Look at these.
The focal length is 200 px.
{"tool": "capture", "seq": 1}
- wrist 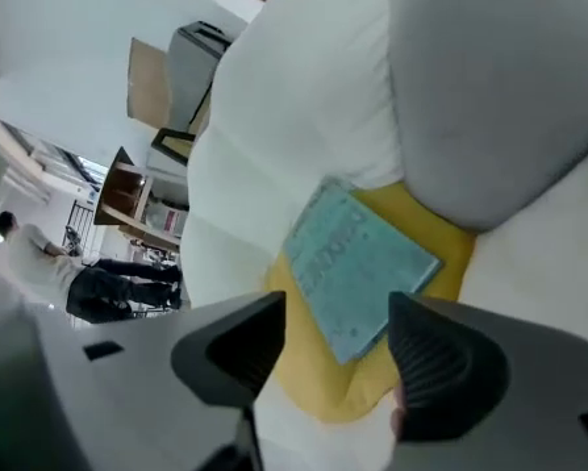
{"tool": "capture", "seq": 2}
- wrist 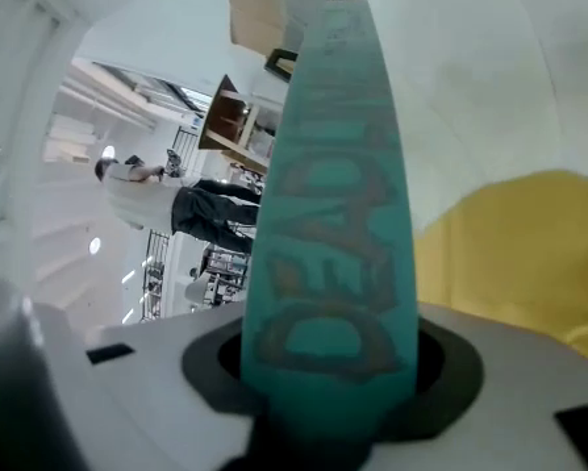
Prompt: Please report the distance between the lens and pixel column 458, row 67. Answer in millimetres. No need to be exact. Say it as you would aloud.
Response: one hundred thirty-one millimetres

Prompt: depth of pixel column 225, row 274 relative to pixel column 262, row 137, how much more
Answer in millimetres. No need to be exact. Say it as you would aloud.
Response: one thousand five hundred five millimetres

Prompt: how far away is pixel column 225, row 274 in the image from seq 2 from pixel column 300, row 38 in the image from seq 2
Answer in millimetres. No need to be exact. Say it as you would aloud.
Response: three thousand three hundred fourteen millimetres

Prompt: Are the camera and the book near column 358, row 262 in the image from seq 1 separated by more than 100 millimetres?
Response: yes

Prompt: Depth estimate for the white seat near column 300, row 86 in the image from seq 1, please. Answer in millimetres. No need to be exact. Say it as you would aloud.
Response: two hundred thirty-four millimetres

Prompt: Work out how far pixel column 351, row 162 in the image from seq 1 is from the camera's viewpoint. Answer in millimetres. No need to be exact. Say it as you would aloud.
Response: two hundred eighty-five millimetres

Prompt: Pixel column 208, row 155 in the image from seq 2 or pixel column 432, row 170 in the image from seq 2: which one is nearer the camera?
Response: pixel column 432, row 170 in the image from seq 2

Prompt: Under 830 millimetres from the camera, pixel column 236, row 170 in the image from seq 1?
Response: yes

